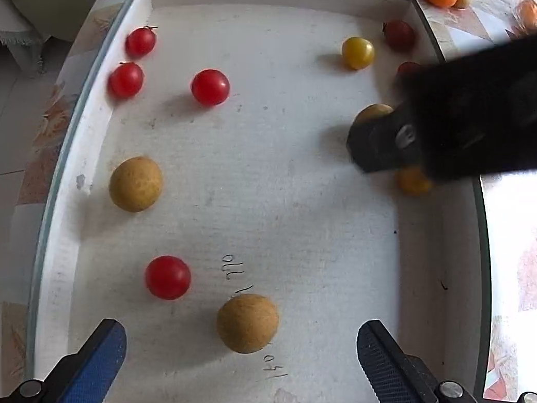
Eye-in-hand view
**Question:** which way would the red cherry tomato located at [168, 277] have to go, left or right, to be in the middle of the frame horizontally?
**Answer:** Right

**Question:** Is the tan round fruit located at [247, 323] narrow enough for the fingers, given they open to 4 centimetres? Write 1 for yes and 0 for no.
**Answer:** 1

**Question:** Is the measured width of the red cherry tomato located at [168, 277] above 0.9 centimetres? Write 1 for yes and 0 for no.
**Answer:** 1

